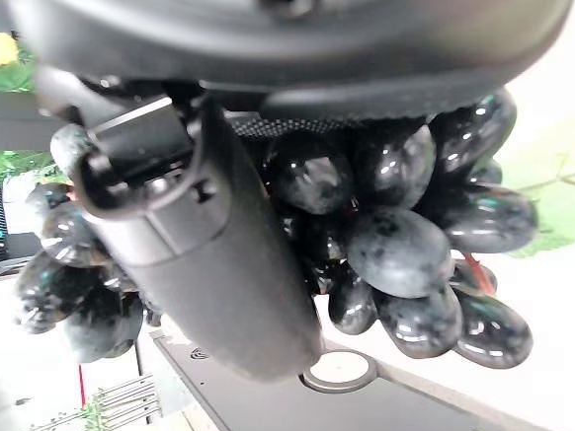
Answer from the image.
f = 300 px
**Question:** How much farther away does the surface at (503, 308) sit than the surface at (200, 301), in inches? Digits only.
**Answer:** 1.0

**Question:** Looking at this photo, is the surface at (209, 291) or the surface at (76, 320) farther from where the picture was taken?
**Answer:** surface at (76, 320)

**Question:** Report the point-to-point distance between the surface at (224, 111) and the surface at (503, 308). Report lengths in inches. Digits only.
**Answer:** 3.9

